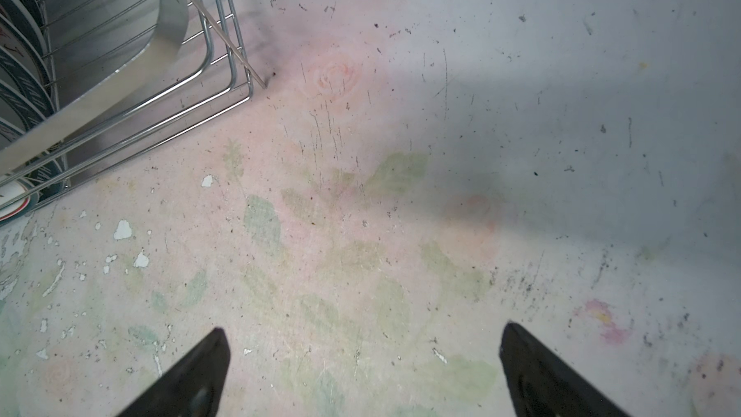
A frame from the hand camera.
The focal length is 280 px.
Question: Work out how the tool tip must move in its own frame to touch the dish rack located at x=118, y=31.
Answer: left: 24.8 cm, then up: 8.9 cm, then forward: 26.4 cm

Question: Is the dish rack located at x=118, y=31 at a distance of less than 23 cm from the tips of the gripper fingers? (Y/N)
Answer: N

